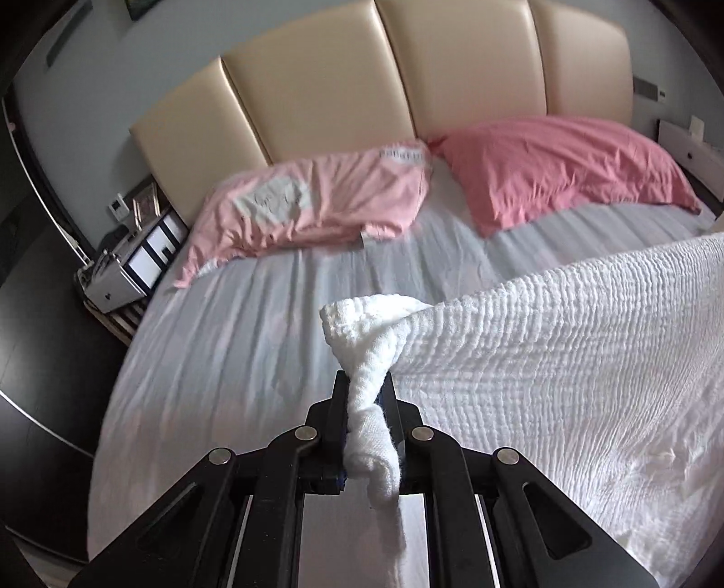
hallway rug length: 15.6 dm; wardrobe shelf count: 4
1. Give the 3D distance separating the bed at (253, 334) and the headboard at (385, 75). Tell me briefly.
roughly 76.8cm
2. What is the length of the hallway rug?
15.6 dm
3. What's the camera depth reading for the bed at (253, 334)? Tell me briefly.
Looks like 47.9cm.
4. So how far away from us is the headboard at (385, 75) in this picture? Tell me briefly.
62.3cm.
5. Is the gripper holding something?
Yes, it is gripping part of a piece of fabric.
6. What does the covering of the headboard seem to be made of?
Leather or imitation leather
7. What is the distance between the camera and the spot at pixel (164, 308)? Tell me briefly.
Somewhere near 63.9cm.
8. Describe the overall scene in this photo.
A black gripper holds up a textured white cloth over a bed in a bedroom. The bed has a pale grey sheet, pink pillows and a padded headboard. There are bedside tables on either side, against a grey wall.
